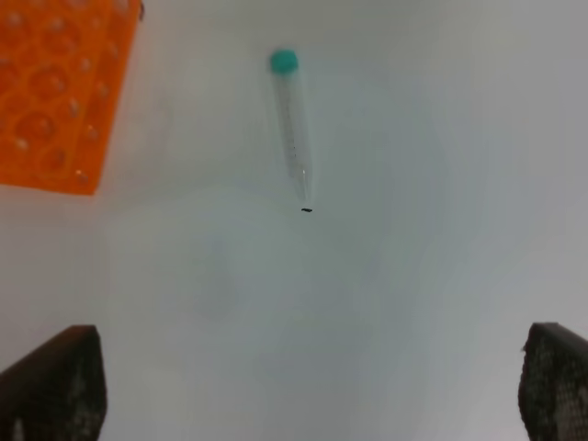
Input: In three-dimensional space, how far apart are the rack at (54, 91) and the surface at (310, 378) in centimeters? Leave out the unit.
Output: 26.6
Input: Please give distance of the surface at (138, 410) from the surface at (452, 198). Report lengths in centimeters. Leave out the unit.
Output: 27.1
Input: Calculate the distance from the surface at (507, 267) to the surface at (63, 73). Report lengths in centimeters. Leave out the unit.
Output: 33.9
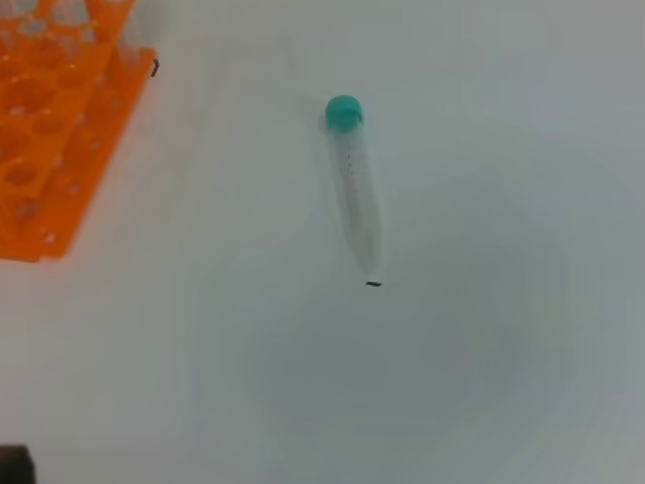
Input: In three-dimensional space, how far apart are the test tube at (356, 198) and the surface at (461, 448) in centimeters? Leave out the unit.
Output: 16.4
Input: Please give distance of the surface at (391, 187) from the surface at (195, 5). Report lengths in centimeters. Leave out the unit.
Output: 22.3
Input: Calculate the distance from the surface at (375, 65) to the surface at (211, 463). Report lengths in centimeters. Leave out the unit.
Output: 29.1
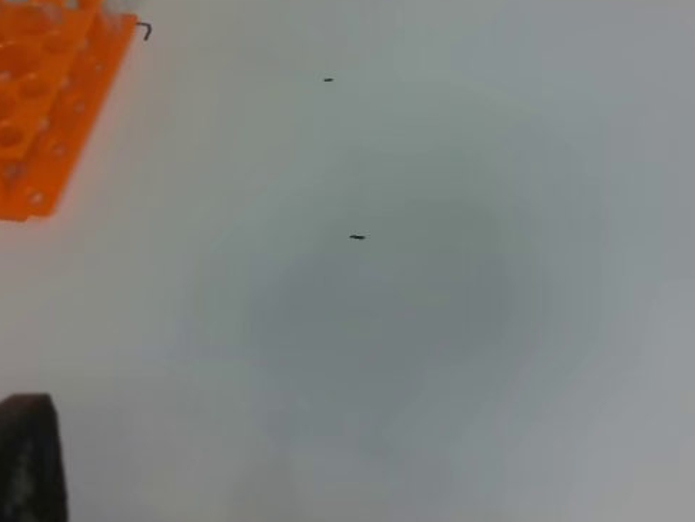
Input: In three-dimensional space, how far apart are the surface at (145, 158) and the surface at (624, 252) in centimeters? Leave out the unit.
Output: 27.6
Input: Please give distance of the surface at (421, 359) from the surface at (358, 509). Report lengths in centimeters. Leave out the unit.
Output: 8.0
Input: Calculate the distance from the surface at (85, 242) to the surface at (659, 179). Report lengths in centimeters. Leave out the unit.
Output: 32.1
